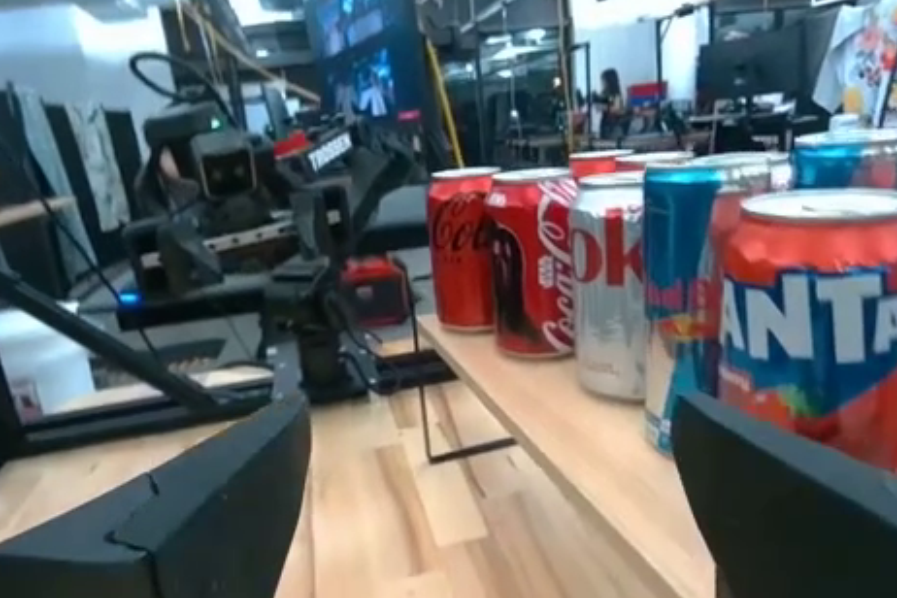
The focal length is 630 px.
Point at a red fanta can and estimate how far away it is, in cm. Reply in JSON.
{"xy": [830, 263], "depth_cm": 19.3}
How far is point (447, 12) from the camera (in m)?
5.348
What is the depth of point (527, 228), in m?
0.400
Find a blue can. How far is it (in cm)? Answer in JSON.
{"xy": [861, 158], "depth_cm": 29.4}
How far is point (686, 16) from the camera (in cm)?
510.4
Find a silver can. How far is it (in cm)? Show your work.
Position in the image: (606, 210)
Edges: (604, 176), (613, 397)
Apparent span = √((613 − 604)² + (397 − 176)²) = 221 px
Real span ≈ 12.3 cm
Distance from the camera = focal length × real span / apparent span = 630 × 12.3 / 221 = 35.1 cm
